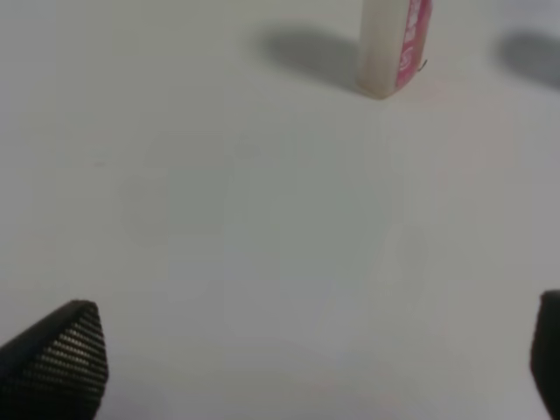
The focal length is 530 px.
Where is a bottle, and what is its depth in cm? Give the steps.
Location: (394, 45)
Edge pixels: (358, 45), (423, 51)
Size in pixels = √((423 − 358)² + (51 − 45)²) = 65 px
Physical size ≈ 5.7 cm
Depth = focal length × physical size ÷ size in pixels = 530 × 5.7 ÷ 65 = 46.5 cm
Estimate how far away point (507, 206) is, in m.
0.389
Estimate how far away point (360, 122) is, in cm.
45.6
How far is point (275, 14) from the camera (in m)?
0.571
